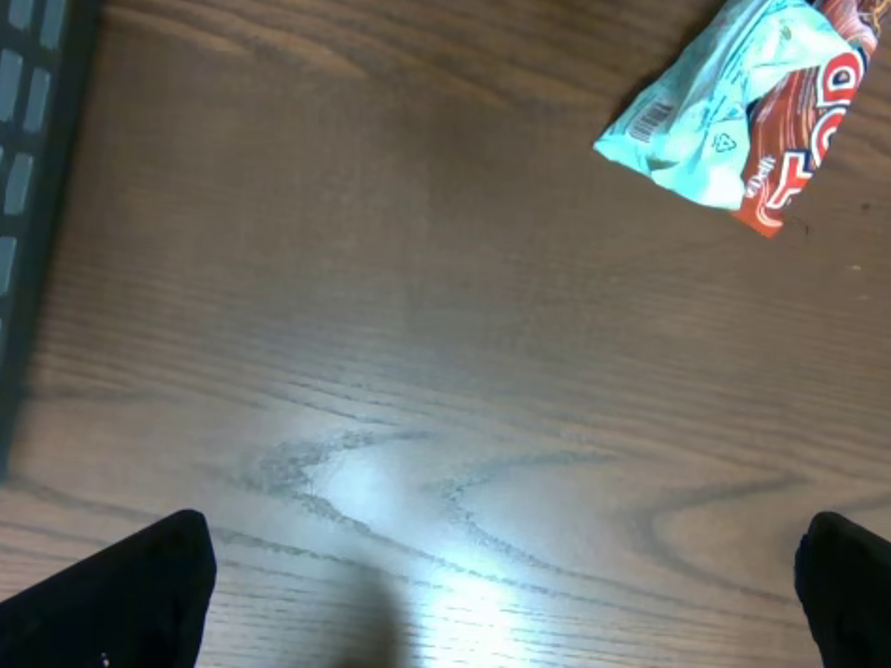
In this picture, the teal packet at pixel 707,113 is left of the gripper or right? right
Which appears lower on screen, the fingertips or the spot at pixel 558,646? the spot at pixel 558,646
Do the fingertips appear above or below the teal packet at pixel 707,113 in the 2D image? below
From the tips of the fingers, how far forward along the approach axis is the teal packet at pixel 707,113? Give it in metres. 0.235
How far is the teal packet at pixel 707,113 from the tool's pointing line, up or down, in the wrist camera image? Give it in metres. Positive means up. +0.037
